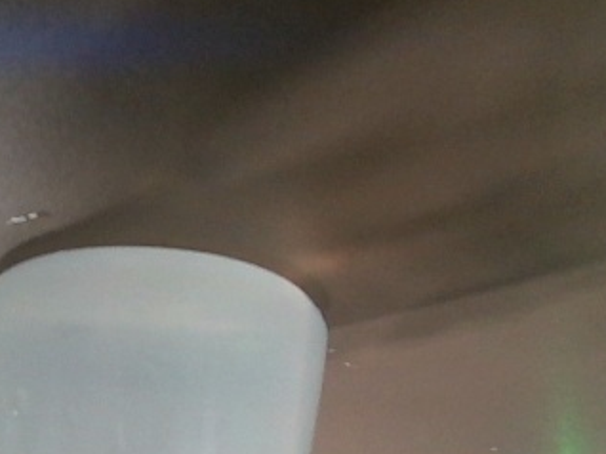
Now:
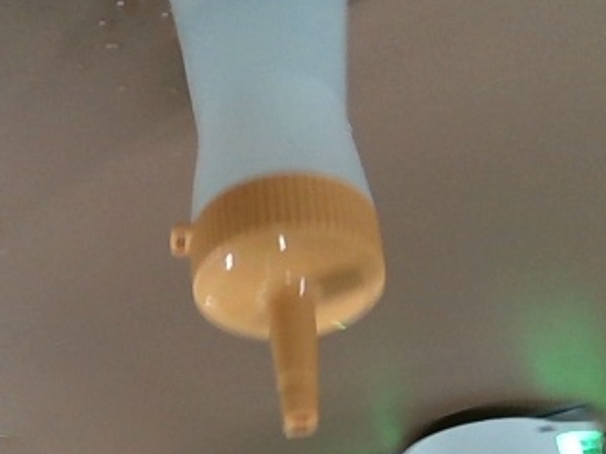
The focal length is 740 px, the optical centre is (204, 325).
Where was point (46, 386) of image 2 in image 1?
out of view
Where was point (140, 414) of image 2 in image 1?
out of view
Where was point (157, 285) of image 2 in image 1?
hidden
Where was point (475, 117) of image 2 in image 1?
out of view
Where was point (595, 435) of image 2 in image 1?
out of view
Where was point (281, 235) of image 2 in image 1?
out of view
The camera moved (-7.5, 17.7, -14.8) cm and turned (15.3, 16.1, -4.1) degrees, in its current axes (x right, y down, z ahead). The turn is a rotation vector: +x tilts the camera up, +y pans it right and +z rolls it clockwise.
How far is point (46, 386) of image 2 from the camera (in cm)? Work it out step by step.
In image 1: out of view, so can't triangulate
Depth ≈ 56.9 cm
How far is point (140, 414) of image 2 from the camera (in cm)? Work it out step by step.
In image 1: out of view, so can't triangulate
Depth ≈ 61.5 cm
